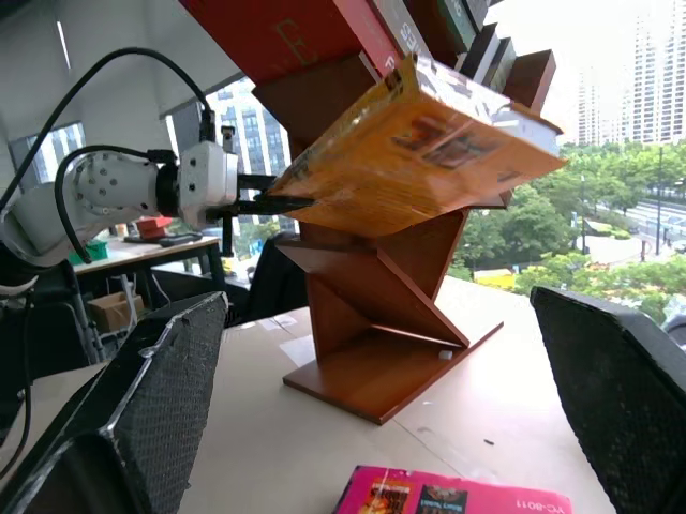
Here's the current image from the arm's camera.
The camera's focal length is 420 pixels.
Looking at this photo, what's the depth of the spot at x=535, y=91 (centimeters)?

approx. 40.6 centimeters

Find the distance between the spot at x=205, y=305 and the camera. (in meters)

approx. 0.090 meters

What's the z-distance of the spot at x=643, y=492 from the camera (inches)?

approx. 2.5 inches

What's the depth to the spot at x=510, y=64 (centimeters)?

approx. 43.9 centimeters

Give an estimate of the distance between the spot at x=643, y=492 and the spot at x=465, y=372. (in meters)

approx. 0.461 meters

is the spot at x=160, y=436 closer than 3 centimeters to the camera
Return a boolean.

false

